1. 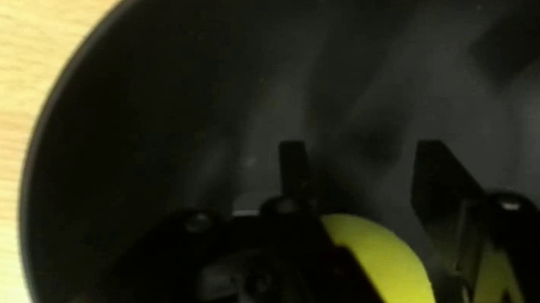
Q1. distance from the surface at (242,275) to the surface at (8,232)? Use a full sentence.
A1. As the crow flies, the surface at (242,275) to the surface at (8,232) is 13.0cm.

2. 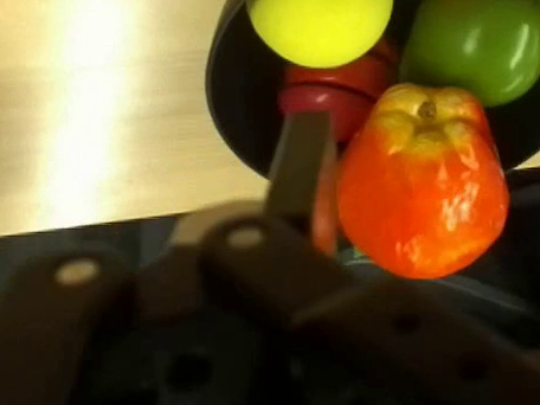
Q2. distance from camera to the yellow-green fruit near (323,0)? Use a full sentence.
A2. In camera coordinates, the yellow-green fruit near (323,0) has a depth of 33.6cm.

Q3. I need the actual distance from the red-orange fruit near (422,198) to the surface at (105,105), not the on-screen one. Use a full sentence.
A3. From the red-orange fruit near (422,198) to the surface at (105,105) it is 18.6cm.

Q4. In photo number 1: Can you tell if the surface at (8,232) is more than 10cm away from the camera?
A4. Yes

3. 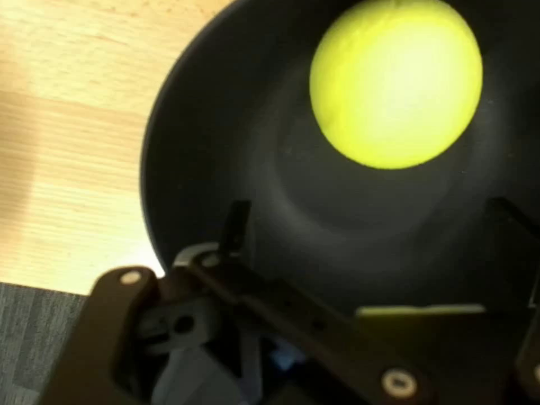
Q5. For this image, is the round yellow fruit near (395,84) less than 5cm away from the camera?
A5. No

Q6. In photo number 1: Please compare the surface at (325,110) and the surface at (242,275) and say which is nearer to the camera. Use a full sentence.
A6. Between the surface at (325,110) and the surface at (242,275), the lens is nearest to the surface at (242,275).

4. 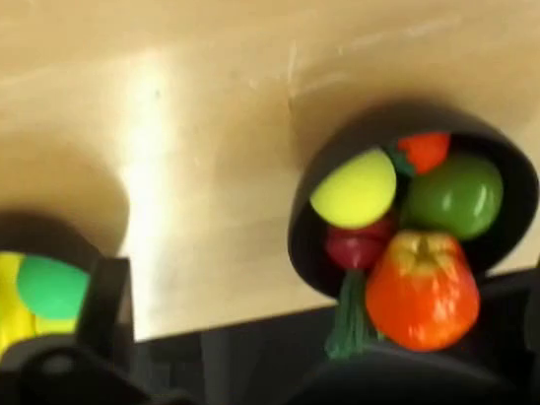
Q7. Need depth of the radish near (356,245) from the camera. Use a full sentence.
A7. The distance from the camera to the radish near (356,245) comes out to 52.8cm.

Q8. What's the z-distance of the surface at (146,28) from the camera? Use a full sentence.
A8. The surface at (146,28) has a depth from the camera of 44.5cm.

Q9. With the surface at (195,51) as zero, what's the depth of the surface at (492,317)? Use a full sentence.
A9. Seen from the camera, the surface at (492,317) lies further off than the surface at (195,51) by about 143.7cm.

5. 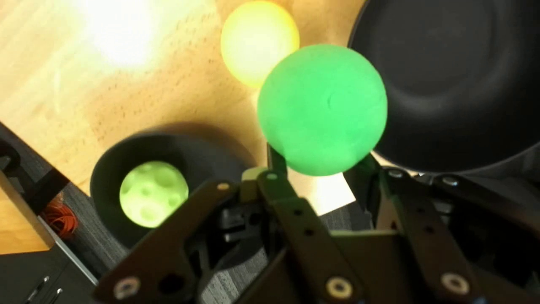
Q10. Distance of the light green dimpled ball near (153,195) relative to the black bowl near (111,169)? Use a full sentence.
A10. Measured point to point, the black bowl near (111,169) and the light green dimpled ball near (153,195) are 4.4cm apart.

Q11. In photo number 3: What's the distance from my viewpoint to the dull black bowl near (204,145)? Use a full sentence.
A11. In camera coordinates, the dull black bowl near (204,145) has a depth of 16.5cm.

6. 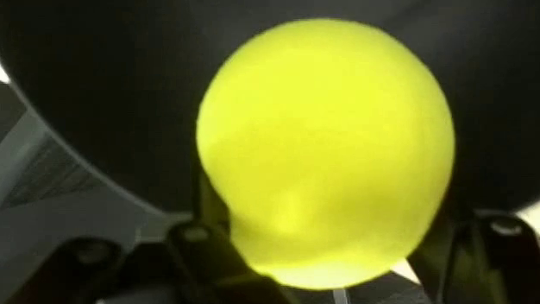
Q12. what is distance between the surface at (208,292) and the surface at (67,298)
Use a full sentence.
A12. In the real scene, the surface at (208,292) and the surface at (67,298) are separated by 2.4cm, point to point.

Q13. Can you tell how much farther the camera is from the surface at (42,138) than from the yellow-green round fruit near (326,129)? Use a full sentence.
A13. From the viewpoint, the surface at (42,138) is farther than the yellow-green round fruit near (326,129) by approximately 109.4cm.

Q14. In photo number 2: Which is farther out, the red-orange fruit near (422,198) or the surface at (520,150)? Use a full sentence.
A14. Of the red-orange fruit near (422,198) and the surface at (520,150), the one sitting further away is the surface at (520,150).

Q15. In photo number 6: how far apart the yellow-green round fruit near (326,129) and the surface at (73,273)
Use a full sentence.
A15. A string stretched from the yellow-green round fruit near (326,129) to the surface at (73,273) would measure 6.3cm.

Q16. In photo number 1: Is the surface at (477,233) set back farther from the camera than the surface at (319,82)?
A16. No

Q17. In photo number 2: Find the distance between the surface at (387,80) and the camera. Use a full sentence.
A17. The range from the camera to the surface at (387,80) is 39.6cm.

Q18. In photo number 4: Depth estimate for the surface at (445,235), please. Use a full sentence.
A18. From where the picture was taken, the surface at (445,235) is about 50.6cm away.

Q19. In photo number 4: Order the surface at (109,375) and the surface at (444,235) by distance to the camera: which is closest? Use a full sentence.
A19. The surface at (109,375) and the surface at (444,235) differ in depth, and the closer of them is the surface at (109,375).

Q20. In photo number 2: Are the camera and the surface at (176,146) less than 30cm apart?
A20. No

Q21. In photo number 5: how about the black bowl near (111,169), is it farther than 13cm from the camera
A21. Yes

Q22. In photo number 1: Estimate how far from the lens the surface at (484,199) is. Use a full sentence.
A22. The camera sees the surface at (484,199) at a depth of 12.8cm.

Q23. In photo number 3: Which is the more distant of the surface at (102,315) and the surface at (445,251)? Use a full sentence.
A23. Between the surface at (102,315) and the surface at (445,251), the one lying at greater depth is the surface at (445,251).

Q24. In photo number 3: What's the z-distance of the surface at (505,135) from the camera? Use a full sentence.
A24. Looking through the camera, the surface at (505,135) is about 17.4cm away.

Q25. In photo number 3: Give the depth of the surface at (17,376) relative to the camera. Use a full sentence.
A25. The estimated depth of the surface at (17,376) from the camera is 185.3cm.

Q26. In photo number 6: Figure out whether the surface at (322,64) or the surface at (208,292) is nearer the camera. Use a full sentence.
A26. Looking at the surface at (208,292) and the surface at (322,64), what sits nearer the lens is the surface at (208,292).

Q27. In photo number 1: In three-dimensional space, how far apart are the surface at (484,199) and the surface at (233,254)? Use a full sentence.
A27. A straight line from the surface at (484,199) to the surface at (233,254) would be 6.0cm long.

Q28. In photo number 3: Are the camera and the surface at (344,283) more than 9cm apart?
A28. Yes

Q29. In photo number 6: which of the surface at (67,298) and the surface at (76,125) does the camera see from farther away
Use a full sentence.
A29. Out of the surface at (67,298) and the surface at (76,125), the one further from the camera is the surface at (76,125).

